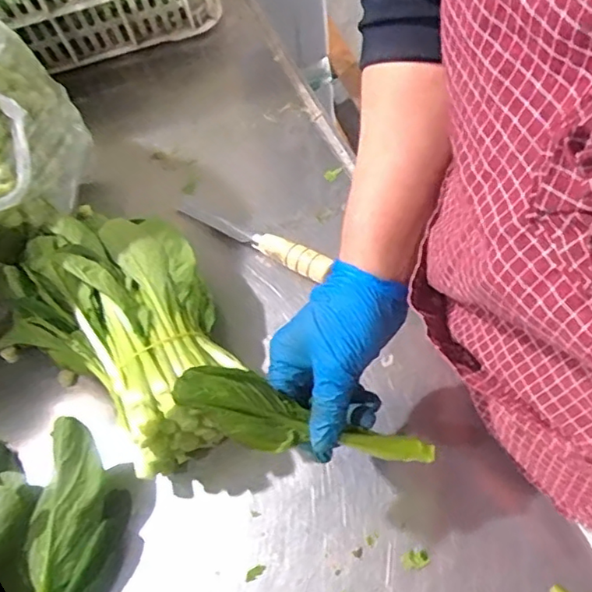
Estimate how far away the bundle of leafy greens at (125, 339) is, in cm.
52.6
